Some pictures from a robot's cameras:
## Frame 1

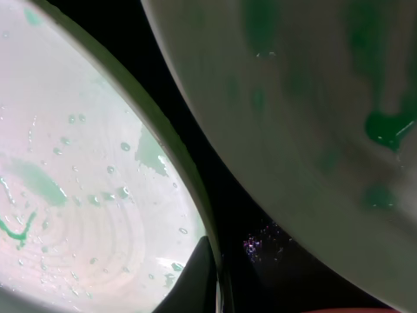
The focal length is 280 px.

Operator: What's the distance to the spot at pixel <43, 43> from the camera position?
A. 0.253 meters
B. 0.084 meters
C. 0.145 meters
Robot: B.
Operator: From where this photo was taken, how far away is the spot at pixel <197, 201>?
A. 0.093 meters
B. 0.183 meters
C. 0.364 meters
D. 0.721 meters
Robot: A.
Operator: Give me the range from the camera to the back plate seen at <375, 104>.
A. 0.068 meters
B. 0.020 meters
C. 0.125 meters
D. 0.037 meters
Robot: A.
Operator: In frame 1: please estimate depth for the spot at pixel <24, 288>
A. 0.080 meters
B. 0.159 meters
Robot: B.
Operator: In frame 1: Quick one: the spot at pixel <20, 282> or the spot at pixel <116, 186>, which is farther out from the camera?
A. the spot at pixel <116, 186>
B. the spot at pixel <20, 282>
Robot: B.
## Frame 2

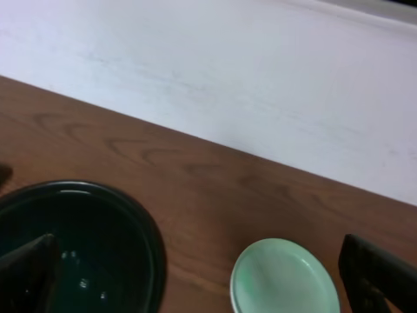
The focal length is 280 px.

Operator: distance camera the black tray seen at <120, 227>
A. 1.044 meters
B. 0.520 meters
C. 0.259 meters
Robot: B.
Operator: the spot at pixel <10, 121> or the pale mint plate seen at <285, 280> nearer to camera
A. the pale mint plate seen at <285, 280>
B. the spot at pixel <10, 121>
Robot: A.
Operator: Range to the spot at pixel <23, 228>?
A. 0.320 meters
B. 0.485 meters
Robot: B.
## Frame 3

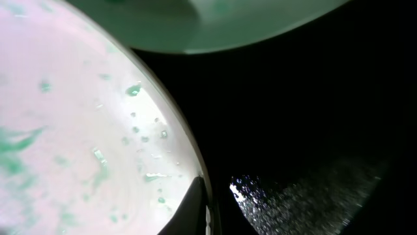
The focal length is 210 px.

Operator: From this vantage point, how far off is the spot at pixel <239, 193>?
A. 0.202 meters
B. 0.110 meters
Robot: B.
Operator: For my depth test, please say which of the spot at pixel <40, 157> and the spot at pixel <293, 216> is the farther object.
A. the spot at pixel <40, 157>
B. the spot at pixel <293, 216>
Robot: A.
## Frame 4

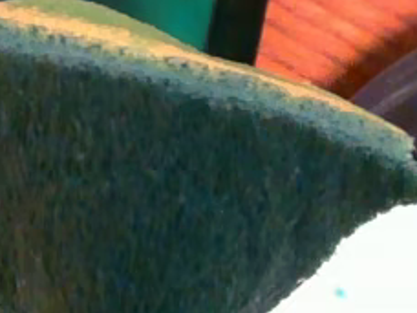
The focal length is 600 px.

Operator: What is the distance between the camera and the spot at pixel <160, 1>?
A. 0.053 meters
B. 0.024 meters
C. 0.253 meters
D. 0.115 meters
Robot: C.
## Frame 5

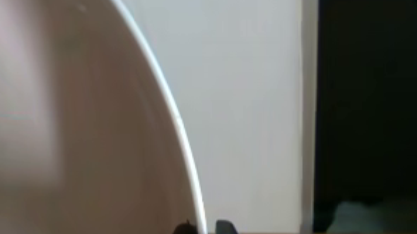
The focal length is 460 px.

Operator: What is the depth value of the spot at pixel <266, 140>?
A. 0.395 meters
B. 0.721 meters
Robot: B.
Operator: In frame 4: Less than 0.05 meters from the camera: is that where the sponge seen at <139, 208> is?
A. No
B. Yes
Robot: A.
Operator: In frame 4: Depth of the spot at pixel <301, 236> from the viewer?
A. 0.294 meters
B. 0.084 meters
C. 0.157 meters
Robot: B.
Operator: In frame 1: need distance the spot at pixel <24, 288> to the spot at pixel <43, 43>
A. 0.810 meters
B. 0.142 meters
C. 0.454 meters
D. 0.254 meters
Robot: B.
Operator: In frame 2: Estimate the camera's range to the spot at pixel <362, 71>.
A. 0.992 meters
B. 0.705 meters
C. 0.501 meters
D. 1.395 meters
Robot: C.
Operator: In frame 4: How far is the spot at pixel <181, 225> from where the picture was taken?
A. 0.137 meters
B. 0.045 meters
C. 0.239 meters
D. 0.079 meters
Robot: D.
